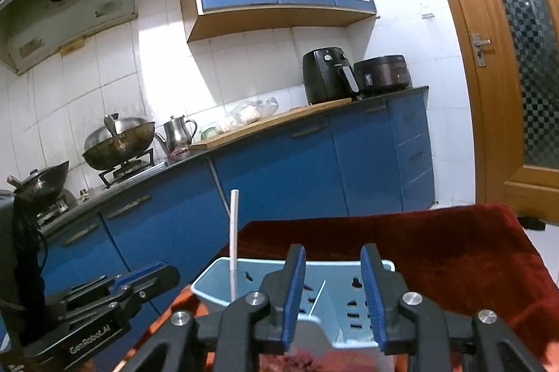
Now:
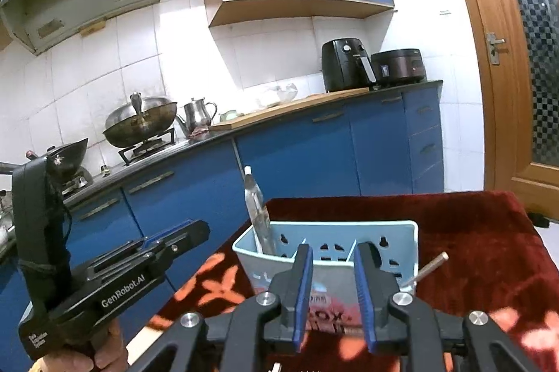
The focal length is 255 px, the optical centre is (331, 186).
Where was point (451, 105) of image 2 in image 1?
[438, 111]
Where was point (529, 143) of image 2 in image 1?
[520, 145]
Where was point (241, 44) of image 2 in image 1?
[220, 58]
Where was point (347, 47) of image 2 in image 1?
[328, 57]
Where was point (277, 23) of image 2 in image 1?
[256, 35]
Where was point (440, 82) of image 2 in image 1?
[426, 88]
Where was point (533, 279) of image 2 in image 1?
[533, 307]
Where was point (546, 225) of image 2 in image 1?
[542, 228]
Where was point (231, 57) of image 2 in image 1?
[210, 72]
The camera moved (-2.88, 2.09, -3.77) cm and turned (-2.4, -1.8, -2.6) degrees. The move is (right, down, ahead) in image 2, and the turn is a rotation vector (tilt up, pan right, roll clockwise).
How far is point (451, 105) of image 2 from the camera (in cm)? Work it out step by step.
Match in image 1: (438, 111)
Lens distortion: too large to triangulate
Estimated depth ≈ 135.9 cm
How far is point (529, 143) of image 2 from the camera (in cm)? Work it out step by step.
Match in image 1: (520, 145)
Lens distortion: too large to triangulate
Estimated depth ≈ 105.3 cm
